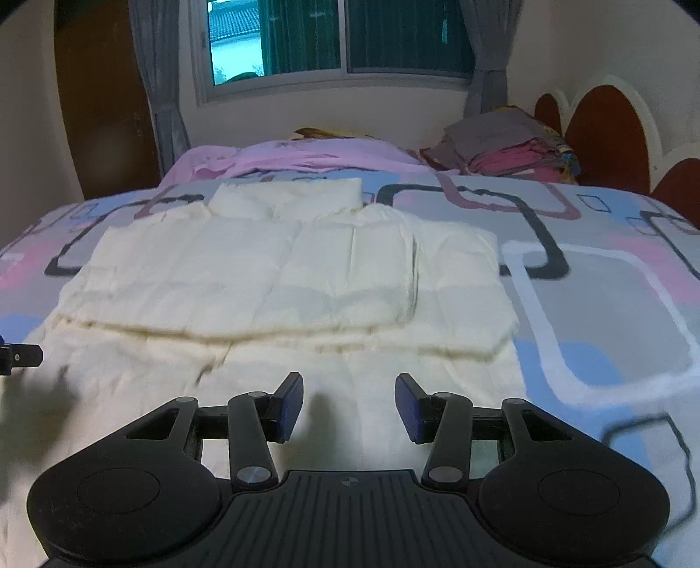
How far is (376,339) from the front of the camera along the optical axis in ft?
0.75

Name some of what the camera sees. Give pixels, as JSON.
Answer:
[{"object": "window", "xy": [341, 39]}, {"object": "headboard", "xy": [613, 135]}]

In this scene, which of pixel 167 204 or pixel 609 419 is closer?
pixel 609 419

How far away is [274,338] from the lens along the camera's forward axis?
235 mm

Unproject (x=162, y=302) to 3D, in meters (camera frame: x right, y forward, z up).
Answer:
(-0.165, 0.252, 0.000)

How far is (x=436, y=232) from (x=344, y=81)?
1.66m

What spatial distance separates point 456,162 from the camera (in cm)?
130.6

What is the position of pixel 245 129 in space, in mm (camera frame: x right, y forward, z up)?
(-612, 1635, 1003)

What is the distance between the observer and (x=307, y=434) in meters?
0.17

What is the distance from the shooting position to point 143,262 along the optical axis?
321 millimetres

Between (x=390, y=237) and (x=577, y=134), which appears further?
(x=577, y=134)

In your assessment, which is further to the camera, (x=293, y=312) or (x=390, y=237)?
(x=390, y=237)

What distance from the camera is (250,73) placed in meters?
1.48

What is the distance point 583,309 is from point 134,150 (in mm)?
2336

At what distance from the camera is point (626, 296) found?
28.8cm

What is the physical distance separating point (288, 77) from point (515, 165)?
1293 mm

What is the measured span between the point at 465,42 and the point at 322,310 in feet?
6.47

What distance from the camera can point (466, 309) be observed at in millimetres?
236
